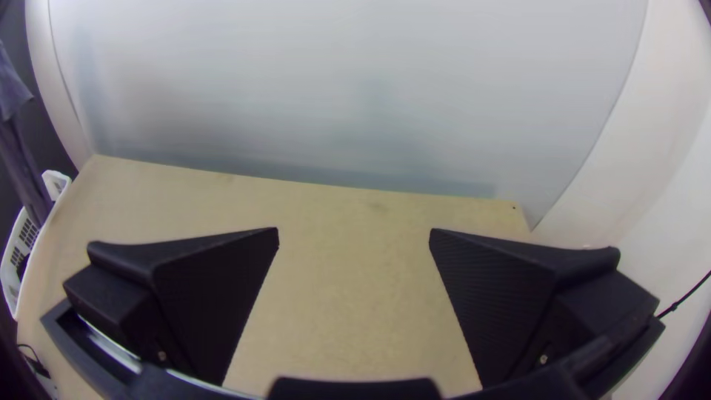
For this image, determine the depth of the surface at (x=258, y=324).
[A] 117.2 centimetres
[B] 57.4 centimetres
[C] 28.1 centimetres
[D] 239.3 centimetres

[C] 28.1 centimetres

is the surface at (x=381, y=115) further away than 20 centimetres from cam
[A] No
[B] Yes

[B] Yes

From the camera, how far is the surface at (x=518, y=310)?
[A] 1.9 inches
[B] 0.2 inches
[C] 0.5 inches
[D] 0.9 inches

[A] 1.9 inches

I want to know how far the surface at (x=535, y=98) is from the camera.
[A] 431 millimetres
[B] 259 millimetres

[A] 431 millimetres

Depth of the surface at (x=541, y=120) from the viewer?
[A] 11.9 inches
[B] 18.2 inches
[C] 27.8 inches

[B] 18.2 inches

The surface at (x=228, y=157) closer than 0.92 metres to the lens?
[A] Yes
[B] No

[A] Yes

